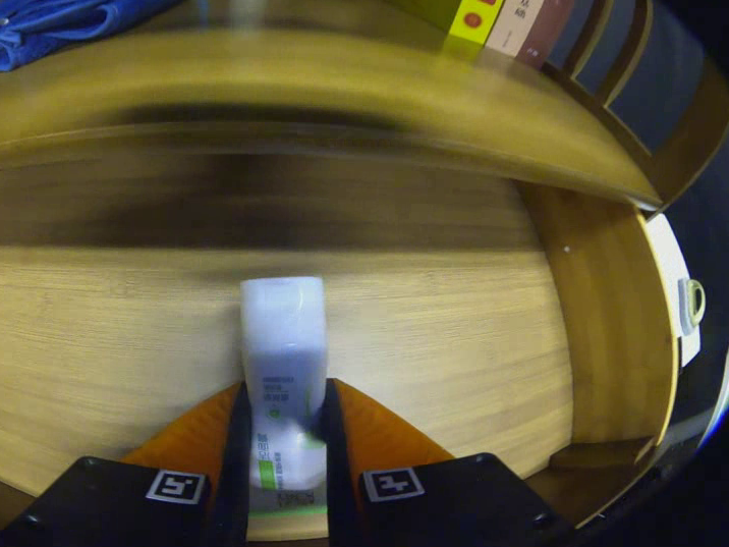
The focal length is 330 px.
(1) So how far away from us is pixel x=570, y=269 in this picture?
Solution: 11.2 in
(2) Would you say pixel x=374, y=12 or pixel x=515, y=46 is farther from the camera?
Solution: Pixel x=515, y=46
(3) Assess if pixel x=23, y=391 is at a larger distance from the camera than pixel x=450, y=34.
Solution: No
